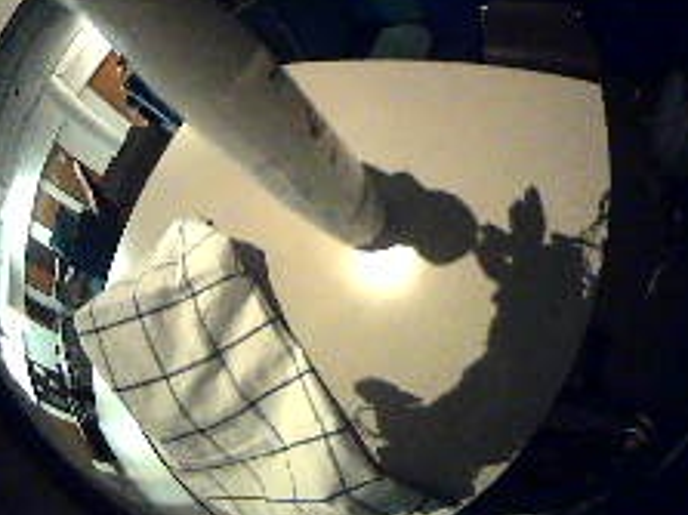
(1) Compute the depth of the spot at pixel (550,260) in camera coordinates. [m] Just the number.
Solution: 0.135
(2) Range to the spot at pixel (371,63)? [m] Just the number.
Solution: 0.237
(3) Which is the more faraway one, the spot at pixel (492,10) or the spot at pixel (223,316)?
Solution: spot at pixel (492,10)
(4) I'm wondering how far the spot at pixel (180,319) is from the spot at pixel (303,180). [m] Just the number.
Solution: 0.177
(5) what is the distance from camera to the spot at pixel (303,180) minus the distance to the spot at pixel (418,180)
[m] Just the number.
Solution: -0.074
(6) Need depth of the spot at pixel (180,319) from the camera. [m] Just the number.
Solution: 0.192
